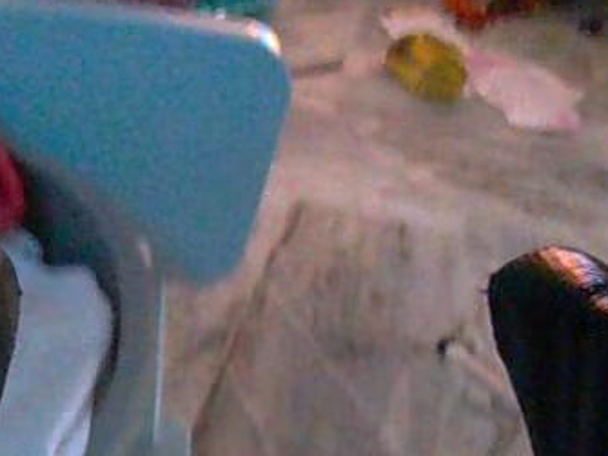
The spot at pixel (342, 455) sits 37.9 inches from the camera.
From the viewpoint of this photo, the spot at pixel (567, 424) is 3.5 inches away.
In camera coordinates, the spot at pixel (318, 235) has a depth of 50.0 inches.
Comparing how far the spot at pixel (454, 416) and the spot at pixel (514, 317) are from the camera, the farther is the spot at pixel (454, 416).
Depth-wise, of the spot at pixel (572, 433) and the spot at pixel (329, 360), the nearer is the spot at pixel (572, 433).
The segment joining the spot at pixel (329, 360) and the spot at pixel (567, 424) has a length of 39.3 inches.
